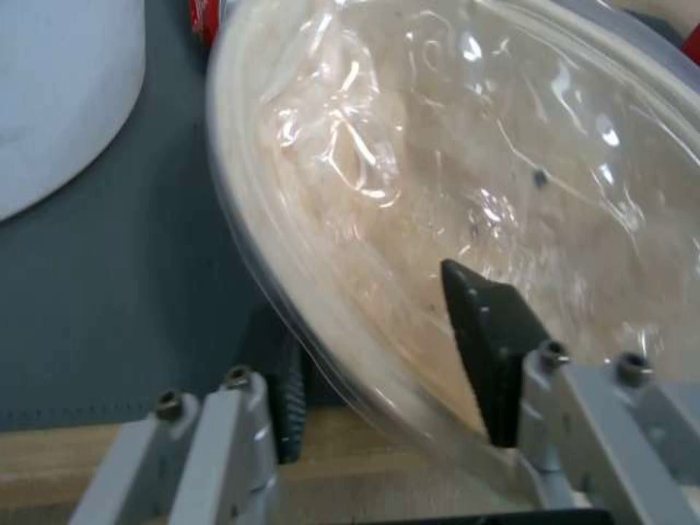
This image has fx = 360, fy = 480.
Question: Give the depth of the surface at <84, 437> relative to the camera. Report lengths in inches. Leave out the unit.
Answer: 4.4

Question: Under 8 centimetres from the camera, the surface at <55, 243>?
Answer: No.

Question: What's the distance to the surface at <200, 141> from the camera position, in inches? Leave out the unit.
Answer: 6.9

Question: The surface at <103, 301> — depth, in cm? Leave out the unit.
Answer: 12.7

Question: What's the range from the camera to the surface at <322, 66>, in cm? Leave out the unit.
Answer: 15.5

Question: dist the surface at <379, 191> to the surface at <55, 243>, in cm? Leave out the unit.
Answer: 12.8

